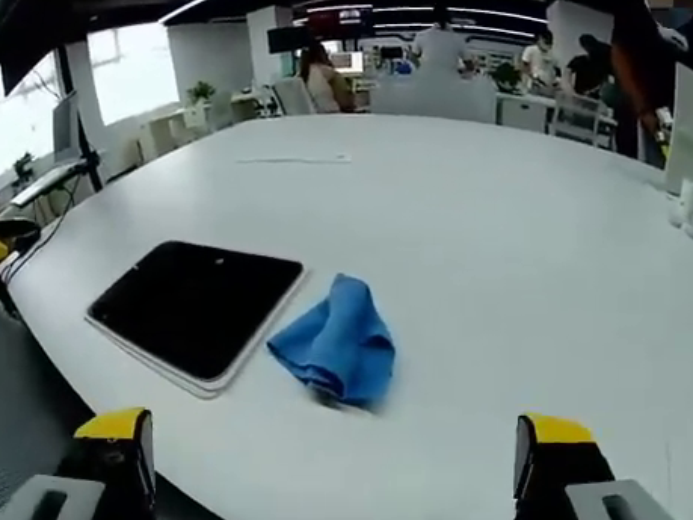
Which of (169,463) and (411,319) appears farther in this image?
(411,319)

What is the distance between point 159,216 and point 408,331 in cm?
47.6

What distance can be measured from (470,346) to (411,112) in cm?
116.0

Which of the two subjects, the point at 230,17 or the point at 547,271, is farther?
the point at 230,17

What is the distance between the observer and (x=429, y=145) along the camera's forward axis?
740 mm

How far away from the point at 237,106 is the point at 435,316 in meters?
4.020

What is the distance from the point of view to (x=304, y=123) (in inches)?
45.65

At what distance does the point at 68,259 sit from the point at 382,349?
54.5cm

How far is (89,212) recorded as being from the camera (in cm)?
59.3

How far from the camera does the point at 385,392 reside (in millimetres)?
203

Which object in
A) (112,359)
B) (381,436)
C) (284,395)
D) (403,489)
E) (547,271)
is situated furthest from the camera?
(547,271)

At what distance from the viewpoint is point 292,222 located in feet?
1.377

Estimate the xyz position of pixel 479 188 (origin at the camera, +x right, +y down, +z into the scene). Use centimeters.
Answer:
(22.8, -12.3, 50.2)

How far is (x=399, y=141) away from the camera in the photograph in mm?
791

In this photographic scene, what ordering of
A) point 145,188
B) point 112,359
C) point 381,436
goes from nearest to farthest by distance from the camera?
point 381,436
point 112,359
point 145,188

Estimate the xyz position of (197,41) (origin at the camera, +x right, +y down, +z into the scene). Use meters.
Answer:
(-2.206, -3.449, 3.674)

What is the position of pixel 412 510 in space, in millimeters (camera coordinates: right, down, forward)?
(41, 137, 133)

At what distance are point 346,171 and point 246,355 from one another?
0.448 m

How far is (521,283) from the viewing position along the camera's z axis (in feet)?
0.952

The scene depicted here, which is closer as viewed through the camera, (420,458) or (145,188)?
(420,458)

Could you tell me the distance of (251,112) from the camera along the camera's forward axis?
353.1 cm

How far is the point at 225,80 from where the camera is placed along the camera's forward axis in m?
4.352

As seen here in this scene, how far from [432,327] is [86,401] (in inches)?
11.98
